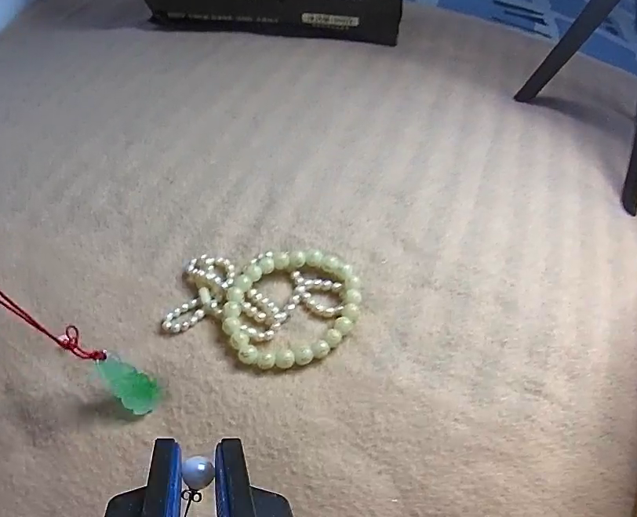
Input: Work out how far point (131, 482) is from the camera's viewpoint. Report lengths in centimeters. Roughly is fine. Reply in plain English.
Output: Looks like 16 centimeters.
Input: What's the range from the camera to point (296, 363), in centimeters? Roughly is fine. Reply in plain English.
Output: Somewhere near 19 centimeters.
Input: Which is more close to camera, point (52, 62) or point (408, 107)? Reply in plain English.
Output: Pretty sure it's point (408, 107).
